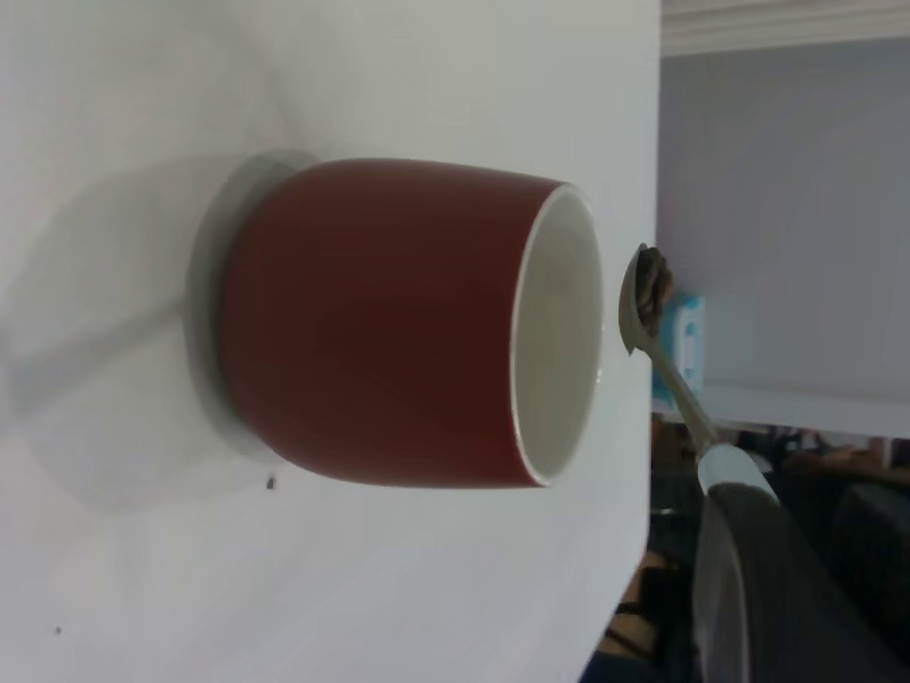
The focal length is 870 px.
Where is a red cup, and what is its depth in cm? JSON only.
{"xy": [413, 309], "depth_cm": 20.4}
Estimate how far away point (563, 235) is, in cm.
24.4
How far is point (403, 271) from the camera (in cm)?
20.7
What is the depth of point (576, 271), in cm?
25.6
